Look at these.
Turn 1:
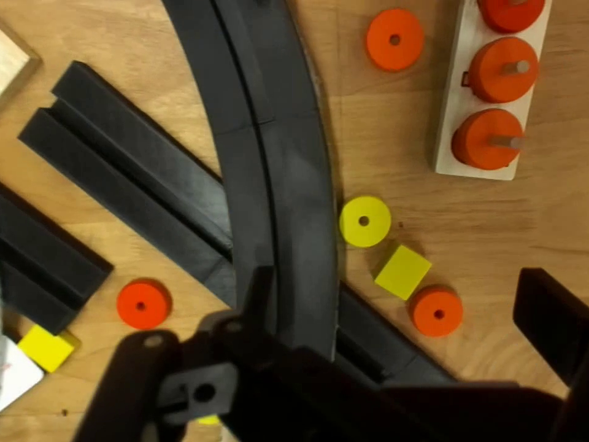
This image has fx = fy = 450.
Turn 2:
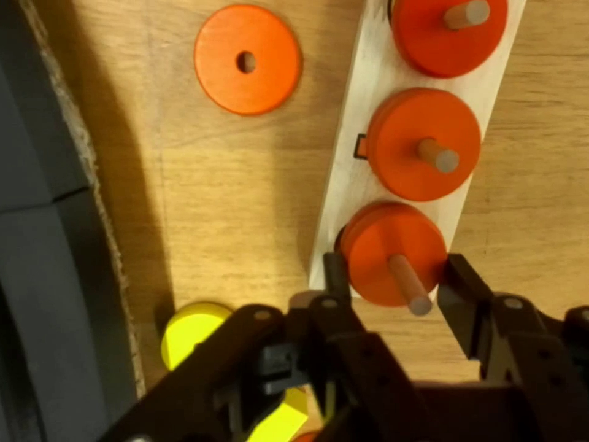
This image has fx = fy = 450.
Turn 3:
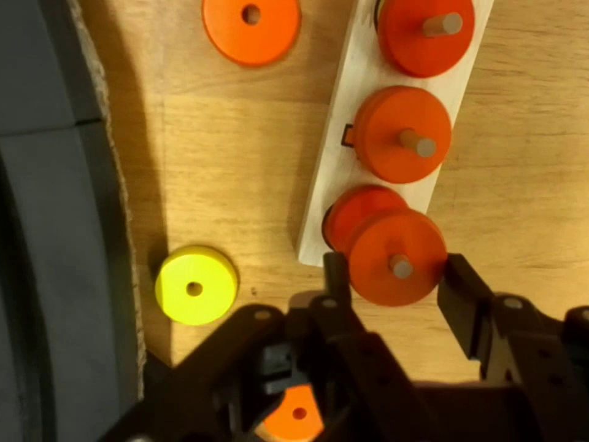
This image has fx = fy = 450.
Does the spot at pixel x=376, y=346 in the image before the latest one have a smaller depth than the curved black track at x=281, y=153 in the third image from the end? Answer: yes
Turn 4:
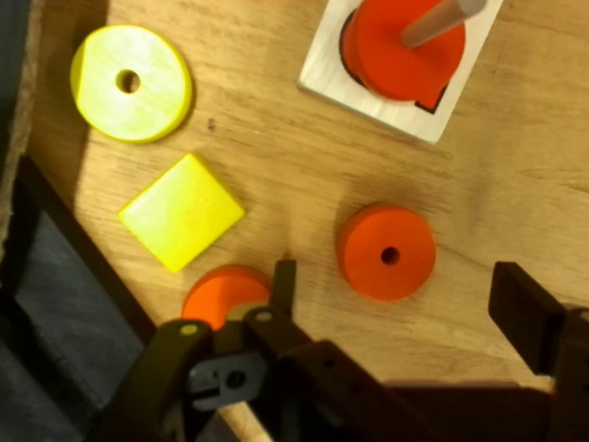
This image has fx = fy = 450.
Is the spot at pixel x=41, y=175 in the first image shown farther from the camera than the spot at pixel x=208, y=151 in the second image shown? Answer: yes
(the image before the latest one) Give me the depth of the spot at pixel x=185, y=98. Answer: 0.192 m
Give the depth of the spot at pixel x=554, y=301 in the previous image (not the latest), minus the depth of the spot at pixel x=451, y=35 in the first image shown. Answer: -0.048 m
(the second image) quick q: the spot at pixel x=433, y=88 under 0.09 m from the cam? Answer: no
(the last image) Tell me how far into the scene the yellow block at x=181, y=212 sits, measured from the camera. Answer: 0.154 m
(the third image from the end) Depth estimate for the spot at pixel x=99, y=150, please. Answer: 0.179 m
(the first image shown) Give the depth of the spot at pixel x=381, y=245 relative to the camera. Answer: 0.325 m
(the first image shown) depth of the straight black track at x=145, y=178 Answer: 0.317 m
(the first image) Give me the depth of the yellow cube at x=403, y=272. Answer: 0.314 m
